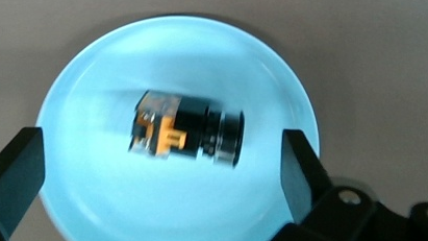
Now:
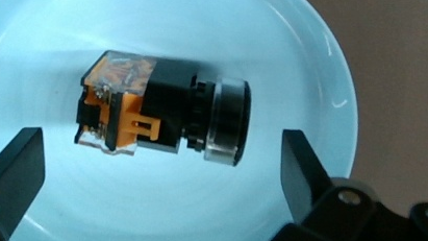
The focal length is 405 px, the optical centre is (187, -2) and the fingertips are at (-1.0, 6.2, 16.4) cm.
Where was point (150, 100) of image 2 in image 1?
[179, 122]
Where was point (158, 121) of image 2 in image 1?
[184, 135]
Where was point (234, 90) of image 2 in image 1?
[233, 116]
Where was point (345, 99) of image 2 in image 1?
[310, 127]
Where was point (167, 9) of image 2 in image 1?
[189, 63]
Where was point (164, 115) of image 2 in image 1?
[188, 131]
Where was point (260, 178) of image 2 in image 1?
[251, 183]
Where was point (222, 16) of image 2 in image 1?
[225, 66]
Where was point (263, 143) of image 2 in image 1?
[254, 156]
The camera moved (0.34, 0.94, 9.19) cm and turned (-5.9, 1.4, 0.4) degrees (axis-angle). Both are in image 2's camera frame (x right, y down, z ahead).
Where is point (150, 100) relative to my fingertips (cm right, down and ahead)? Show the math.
In image 1: (179, 122)
Lens distortion: small
Corrected for the turn = (179, 122) rotated by (5.9, -1.4, -0.4) degrees = (170, 78)
Parallax in y = 78 - 100 = -22 px
Pixels from centre = 78 - (-2) = 80 px
Depth = (focal length * move down - pixels from centre * move ahead) / parallax = (405 * 0.94 - 80 * 9.19) / (-22) = (380.7 - 735.2) / (-22) = -354.5 / (-22) = 16.1 cm
Right of the camera = (x - centre x) * depth / focal length = (150 - 187) * 16.1 / 405 = -1.5 cm
Down from the camera = (y - centre y) * depth / focal length = (100 - (-2)) * 16.1 / 405 = 4.1 cm
Offset = (right, down, depth) - fingertips = (-1.5, 4.1, 16.1) - (-1.0, 6.2, 16.4) = (-0.5, -2.1, -0.3) cm
Would closing now pinch that exact spot? no
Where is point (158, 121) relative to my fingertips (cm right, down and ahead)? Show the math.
In image 1: (184, 135)
Lens distortion: small
Corrected for the turn = (184, 135) rotated by (5.9, -1.4, -0.4) degrees = (175, 90)
Parallax in y = 90 - 121 = -31 px
Pixels from centre = 90 - (-2) = 92 px
Depth = (focal length * move down - pixels from centre * move ahead) / parallax = (405 * 0.94 - 92 * 9.19) / (-31) = (380.7 - 845.48) / (-31) = -464.78 / (-31) = 15.0 cm
Right of the camera = (x - centre x) * depth / focal length = (158 - 187) * 15.0 / 405 = -1.1 cm
Down from the camera = (y - centre y) * depth / focal length = (121 - (-2)) * 15.0 / 405 = 4.6 cm
Offset = (right, down, depth) - fingertips = (-1.1, 4.6, 15.0) - (-1.0, 6.2, 16.4) = (-0.1, -1.6, -1.4) cm
Would closing now pinch that exact spot? maybe
